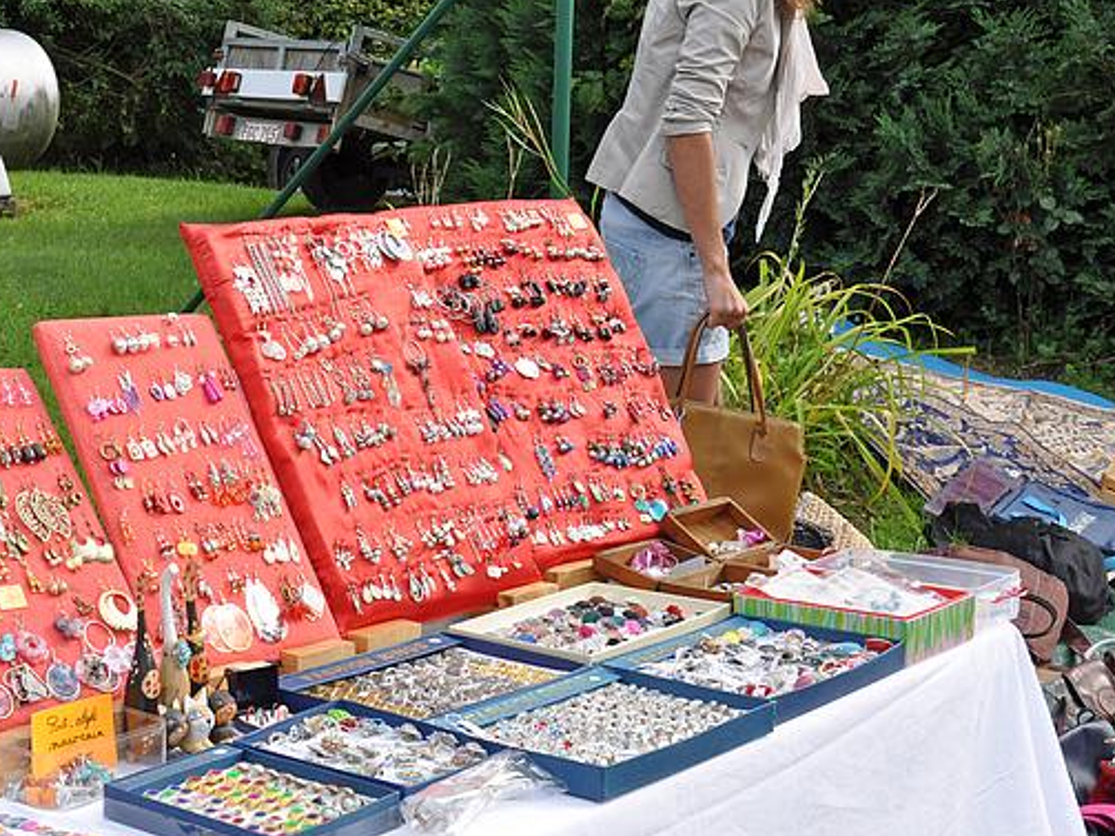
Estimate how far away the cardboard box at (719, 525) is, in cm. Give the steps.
Opposite edges: (662, 520), (778, 548)
Actual size ~ 20.0 cm
Size in the image = sqrt((778 - 662)**2 + (548 - 520)**2) = 119 px
Focal length ~ 1720 px
Depth = focal length * actual size / size in the image = 1720 * 20.0 / 119 = 289.1 cm
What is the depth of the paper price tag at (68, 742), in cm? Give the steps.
Opposite edges: (29, 737), (116, 737)
Actual size ~ 9.4 cm
Size in the image = 116 - 29 = 87 px
Depth = focal length * actual size / size in the image = 1720 * 9.4 / 87 = 185.8 cm
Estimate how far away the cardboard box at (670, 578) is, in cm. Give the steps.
Opposite edges: (595, 562), (723, 581)
Actual size ~ 19.6 cm
Size in the image = sqrt((723 - 595)**2 + (581 - 562)**2) = 129 px
Depth = focal length * actual size / size in the image = 1720 * 19.6 / 129 = 261.3 cm
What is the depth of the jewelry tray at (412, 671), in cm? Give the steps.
Opposite edges: (283, 690), (578, 668)
Actual size ~ 37.6 cm
Size in the image = sqrt((578 - 283)**2 + (690 - 668)**2) = 296 px
Depth = focal length * actual size / size in the image = 1720 * 37.6 / 296 = 218.5 cm
